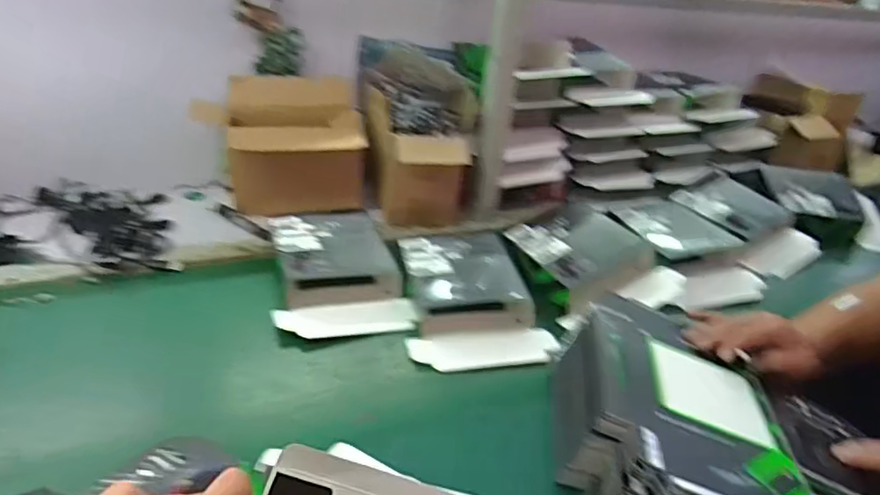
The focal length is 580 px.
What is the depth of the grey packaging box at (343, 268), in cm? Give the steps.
Endpoints: (270, 314), (416, 314)
True size ≈ 21.6 cm
Size in pixels = 416 - 270 = 146 px
Depth = focal length × true size / size in pixels = 580 × 21.6 / 146 = 85.8 cm
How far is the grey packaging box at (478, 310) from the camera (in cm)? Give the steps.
Endpoints: (404, 341), (558, 341)
True size ≈ 22.0 cm
Size in pixels = 558 - 404 = 154 px
Depth = focal length × true size / size in pixels = 580 × 22.0 / 154 = 82.9 cm
